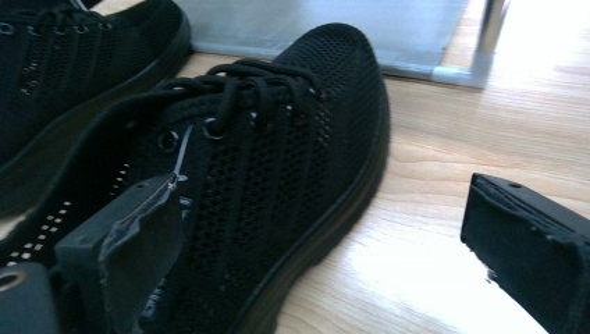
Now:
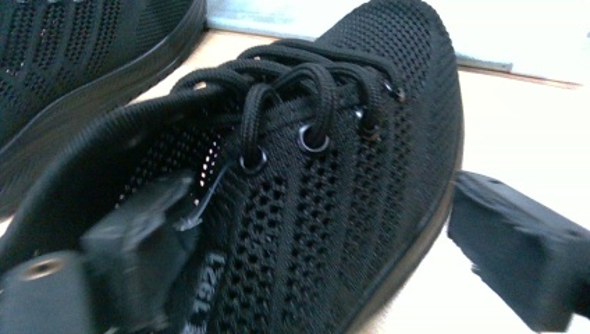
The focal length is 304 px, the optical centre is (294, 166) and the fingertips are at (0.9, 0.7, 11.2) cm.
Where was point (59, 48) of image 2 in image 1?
[65, 71]
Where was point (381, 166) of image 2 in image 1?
[306, 144]
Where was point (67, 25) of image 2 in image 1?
[72, 52]
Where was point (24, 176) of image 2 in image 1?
[37, 177]
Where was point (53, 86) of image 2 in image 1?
[60, 103]
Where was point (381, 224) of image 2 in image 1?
[306, 186]
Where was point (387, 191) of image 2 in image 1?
[311, 162]
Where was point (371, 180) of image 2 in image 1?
[297, 154]
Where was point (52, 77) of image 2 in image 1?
[59, 95]
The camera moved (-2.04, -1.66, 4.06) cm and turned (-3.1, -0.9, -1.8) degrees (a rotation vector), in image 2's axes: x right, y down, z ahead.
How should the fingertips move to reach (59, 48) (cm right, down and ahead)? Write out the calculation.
Same point in image 1: (65, 71)
Lens distortion: small, but the parallax is too slight for a reliable depth
Depth by eye ≈ 21.5 cm
Right of the camera ≈ -16.9 cm
Down from the camera ≈ -8.5 cm
Offset = (right, down, depth) - fingertips = (-16.9, -8.5, 21.5) - (0.9, 0.7, 11.2) = (-17.8, -9.2, 10.3) cm
If I closed now, would that point be between the fingertips? no
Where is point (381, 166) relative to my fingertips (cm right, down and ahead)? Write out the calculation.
Same point in image 1: (306, 144)
Lens distortion: small
Without the rotation = (306, 144) rotated by (3.1, 0.9, 1.8) degrees = (312, 128)
Disparity in x = 312 - 381 = -69 px
Pixels from centre = 312 - 294 = 18 px
Depth = (focal length * move right - pixels from centre * move ahead) / disparity = (304 * (-2.04) - 18 * 4.06) / (-69) = (-620.16 - 73.08) / (-69) = -693.24 / (-69) = 10.0 cm
Right of the camera = (x - centre x) * depth / focal length = (381 - 294) * 10.0 / 304 = 2.9 cm
Down from the camera = (y - centre y) * depth / focal length = (166 - 166) * 10.0 / 304 = 0.0 cm
Offset = (right, down, depth) - fingertips = (2.9, 0.0, 10.0) - (0.9, 0.7, 11.2) = (2.0, -0.7, -1.2) cm
If I closed now, would that point be between the fingertips? maybe
